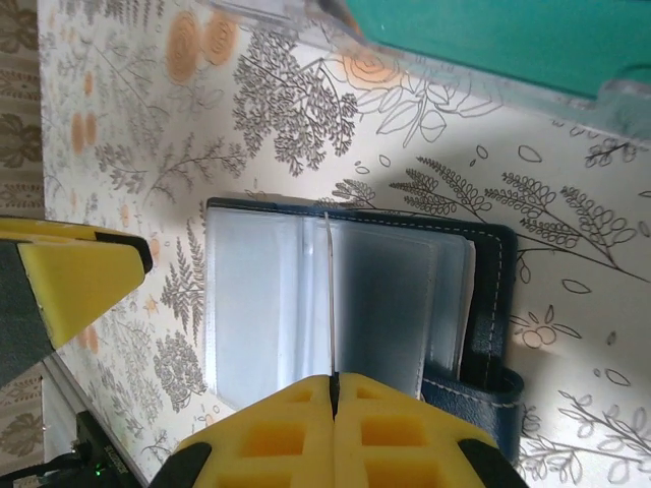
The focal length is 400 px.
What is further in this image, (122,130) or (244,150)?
(122,130)

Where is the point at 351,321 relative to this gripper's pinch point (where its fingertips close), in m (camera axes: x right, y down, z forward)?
(0.007, -0.008, 0.046)

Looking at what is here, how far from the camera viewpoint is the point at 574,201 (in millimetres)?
100

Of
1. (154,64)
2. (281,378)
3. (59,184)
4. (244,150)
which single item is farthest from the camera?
(59,184)

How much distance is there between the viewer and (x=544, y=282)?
106 mm

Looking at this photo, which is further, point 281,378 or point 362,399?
point 281,378

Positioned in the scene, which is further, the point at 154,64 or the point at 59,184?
the point at 59,184

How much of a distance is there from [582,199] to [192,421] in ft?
0.821

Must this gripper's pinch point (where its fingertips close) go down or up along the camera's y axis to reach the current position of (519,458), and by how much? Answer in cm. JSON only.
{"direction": "down", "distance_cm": 2.7}

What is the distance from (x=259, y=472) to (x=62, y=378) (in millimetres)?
550

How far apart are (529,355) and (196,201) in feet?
0.617

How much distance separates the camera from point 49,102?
1.460ft

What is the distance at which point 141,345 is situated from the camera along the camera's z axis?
0.996 feet

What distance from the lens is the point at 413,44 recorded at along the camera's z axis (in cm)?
10.9

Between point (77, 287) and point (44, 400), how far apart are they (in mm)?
576

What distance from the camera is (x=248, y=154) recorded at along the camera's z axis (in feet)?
0.635

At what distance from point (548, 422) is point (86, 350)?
0.434 metres

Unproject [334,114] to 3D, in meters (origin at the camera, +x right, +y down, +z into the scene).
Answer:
(0.002, -0.050, 0.154)

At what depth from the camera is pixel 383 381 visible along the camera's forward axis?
0.129 meters

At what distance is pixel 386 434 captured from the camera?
0.072 meters

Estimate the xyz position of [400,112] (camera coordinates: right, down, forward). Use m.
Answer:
(0.024, -0.044, 0.134)

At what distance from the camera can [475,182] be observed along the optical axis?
0.118 metres

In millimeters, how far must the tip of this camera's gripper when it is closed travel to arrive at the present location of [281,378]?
83

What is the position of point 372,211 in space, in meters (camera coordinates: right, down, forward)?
(0.016, -0.011, 0.144)

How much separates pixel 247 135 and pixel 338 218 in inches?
3.03

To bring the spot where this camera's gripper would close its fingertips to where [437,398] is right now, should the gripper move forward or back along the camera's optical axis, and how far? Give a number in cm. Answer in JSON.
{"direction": "forward", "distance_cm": 2.1}

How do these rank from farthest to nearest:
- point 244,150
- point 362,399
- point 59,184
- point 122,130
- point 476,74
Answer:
point 59,184 → point 122,130 → point 244,150 → point 476,74 → point 362,399
